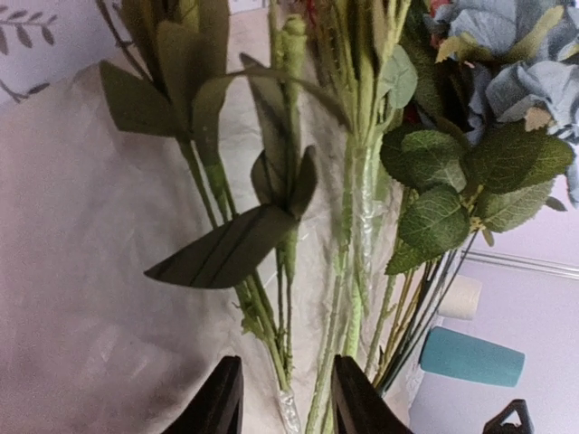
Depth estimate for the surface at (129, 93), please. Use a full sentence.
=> From the look of it, the surface at (129, 93) is 5.4 centimetres from the camera.
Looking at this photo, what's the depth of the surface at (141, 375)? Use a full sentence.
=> In this image, the depth of the surface at (141, 375) is roughly 8.0 centimetres.
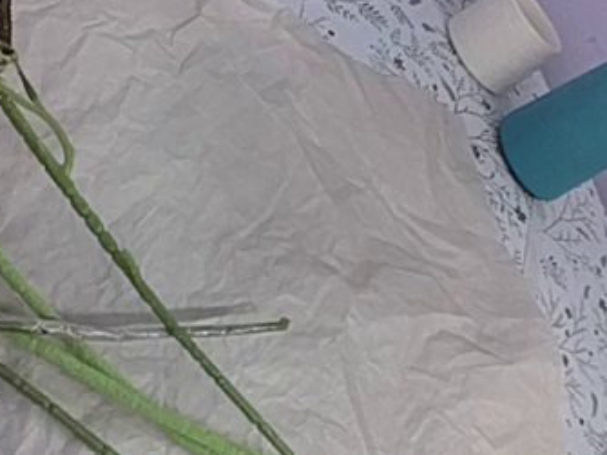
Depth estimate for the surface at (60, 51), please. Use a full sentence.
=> From the look of it, the surface at (60, 51) is 29.3 centimetres from the camera.
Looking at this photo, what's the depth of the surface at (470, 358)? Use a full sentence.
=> In this image, the depth of the surface at (470, 358) is roughly 37.9 centimetres.
